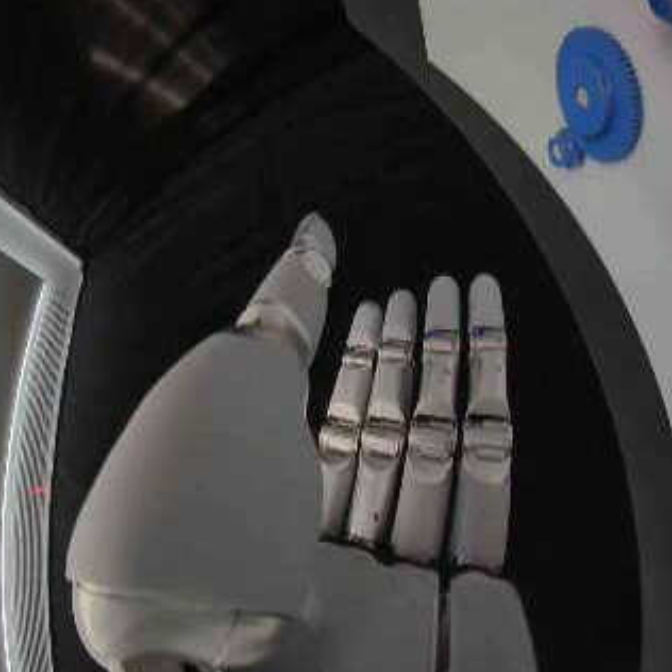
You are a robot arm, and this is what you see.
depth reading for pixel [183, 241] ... 1104 millimeters.
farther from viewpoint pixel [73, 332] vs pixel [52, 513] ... Pixel [73, 332].
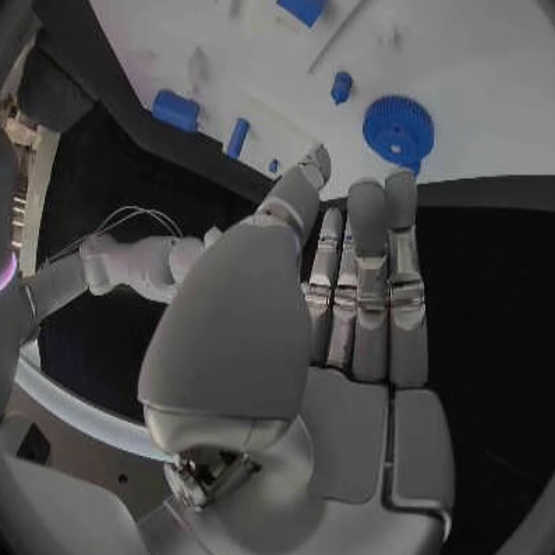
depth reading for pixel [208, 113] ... 213 millimeters.
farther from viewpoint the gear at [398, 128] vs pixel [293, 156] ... Pixel [293, 156].
